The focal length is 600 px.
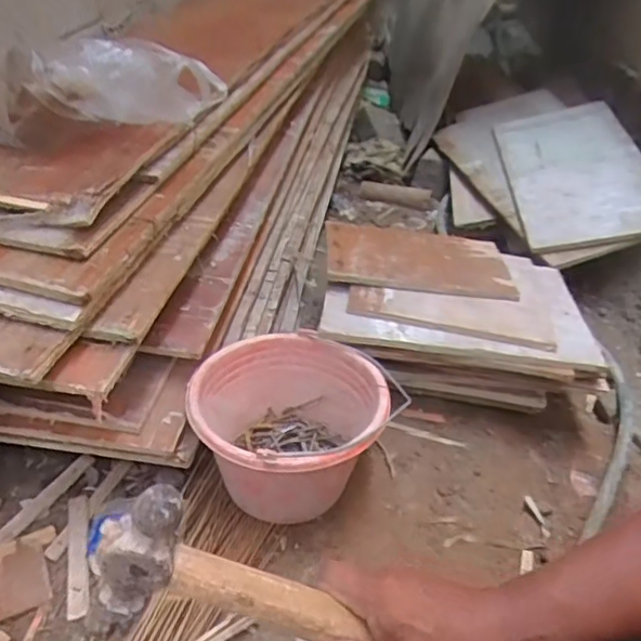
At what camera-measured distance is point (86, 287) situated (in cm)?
68.0

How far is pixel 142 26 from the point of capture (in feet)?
4.548

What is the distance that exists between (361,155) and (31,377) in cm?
170.4

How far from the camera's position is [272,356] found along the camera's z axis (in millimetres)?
886

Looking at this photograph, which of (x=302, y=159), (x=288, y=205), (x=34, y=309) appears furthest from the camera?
(x=302, y=159)

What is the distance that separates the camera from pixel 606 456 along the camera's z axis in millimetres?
1010

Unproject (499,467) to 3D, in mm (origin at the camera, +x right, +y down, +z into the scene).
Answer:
(280, 229, 944)

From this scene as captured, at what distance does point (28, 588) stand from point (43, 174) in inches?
19.96

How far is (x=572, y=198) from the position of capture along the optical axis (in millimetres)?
1398

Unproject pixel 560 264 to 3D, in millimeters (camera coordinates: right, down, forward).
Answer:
(511, -119, 1269)

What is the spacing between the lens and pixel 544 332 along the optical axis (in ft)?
3.052

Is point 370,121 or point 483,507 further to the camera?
point 370,121

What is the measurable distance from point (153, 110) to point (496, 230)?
89.8 cm

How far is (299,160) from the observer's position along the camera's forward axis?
141.6cm

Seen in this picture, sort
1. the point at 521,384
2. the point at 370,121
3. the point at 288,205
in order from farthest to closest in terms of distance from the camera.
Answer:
the point at 370,121 → the point at 288,205 → the point at 521,384

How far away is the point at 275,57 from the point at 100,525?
926mm

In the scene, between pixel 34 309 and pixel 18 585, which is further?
pixel 18 585

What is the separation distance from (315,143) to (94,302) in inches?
40.67

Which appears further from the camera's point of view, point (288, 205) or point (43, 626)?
point (288, 205)

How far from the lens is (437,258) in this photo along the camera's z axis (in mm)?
1049

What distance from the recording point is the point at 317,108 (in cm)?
160.3

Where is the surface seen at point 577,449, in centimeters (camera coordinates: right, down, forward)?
(43.7, 22.0, 102.1)

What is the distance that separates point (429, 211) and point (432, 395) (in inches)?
34.10
